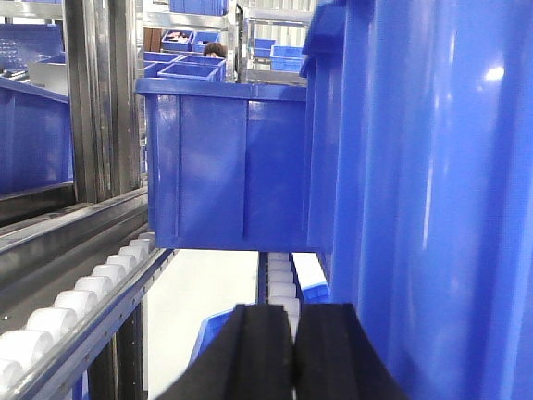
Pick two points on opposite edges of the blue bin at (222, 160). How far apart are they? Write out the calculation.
Actual size: about 18.1 cm
Edge pixels: (222, 248), (223, 83)
Apparent size = sqrt((223 - 222)^2 + (248 - 83)^2) = 165 px
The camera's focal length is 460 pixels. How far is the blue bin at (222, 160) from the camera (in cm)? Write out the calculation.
Depth = focal length * actual size / apparent size = 460 * 18.1 / 165 = 50.5 cm
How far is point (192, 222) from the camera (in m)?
0.512
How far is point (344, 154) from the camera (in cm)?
24.4
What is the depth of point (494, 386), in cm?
13.4
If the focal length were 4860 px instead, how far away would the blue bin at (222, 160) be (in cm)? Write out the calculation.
Depth = focal length * actual size / apparent size = 4860 * 18.1 / 165 = 533.1 cm
